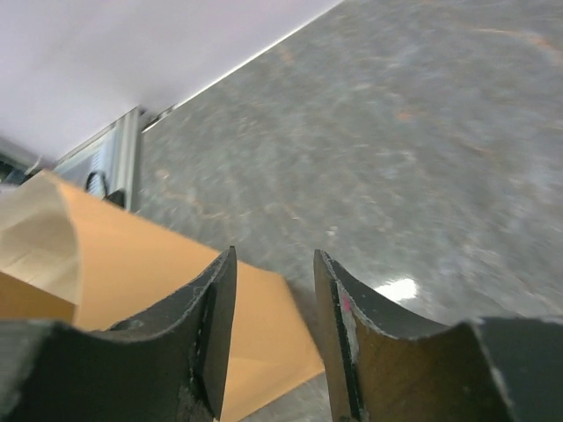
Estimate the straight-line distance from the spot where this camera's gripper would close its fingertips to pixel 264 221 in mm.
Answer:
293

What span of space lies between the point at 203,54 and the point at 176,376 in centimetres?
69.9

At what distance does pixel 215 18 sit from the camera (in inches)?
23.82

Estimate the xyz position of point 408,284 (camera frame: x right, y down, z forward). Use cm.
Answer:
(12.2, 6.9, 32.4)

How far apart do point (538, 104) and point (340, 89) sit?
0.225 metres

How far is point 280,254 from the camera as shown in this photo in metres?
0.409

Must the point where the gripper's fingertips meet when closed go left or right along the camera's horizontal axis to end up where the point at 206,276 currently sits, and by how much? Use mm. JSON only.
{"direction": "left", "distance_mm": 22}

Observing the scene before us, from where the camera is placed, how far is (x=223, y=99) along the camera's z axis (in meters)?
0.589

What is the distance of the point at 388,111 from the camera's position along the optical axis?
0.413m

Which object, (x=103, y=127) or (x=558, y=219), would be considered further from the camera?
(x=103, y=127)

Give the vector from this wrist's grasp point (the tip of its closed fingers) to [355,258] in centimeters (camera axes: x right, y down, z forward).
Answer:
(8.1, 2.9, 21.1)

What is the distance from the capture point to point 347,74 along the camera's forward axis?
0.470 m

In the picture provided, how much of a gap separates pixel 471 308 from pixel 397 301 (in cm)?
6.2

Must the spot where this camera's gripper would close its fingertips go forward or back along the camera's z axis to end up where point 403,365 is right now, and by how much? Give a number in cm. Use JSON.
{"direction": "back", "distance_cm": 10.1}

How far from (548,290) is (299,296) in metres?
0.220

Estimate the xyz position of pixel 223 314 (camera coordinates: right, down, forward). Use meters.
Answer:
(-0.018, 0.033, 0.109)

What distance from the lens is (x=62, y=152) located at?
815 mm

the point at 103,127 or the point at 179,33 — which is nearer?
the point at 179,33

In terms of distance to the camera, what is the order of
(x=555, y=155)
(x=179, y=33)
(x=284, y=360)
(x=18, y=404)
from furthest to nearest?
(x=179, y=33) > (x=555, y=155) > (x=284, y=360) > (x=18, y=404)

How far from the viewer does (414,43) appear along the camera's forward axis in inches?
17.05

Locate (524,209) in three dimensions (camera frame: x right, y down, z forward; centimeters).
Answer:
(21.6, -0.2, 30.0)

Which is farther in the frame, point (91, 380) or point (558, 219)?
point (558, 219)

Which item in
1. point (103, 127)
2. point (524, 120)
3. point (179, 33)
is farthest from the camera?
point (103, 127)

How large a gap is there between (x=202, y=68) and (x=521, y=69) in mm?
542

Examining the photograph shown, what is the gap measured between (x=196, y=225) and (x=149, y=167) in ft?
0.648

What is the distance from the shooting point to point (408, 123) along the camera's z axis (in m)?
0.392

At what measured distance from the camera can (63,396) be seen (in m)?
0.035
